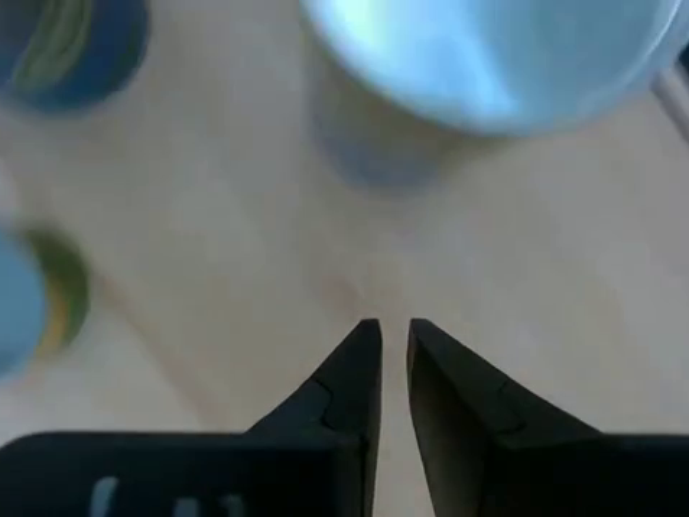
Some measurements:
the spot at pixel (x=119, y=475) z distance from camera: 3 centimeters.
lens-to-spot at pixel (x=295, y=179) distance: 16 centimeters.
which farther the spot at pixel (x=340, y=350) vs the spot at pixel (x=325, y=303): The spot at pixel (x=325, y=303).
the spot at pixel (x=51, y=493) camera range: 3 centimeters.
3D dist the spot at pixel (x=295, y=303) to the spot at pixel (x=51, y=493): 13 centimeters.
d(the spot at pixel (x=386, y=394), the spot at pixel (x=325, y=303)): 4 centimeters.
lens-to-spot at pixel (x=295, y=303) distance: 17 centimeters.
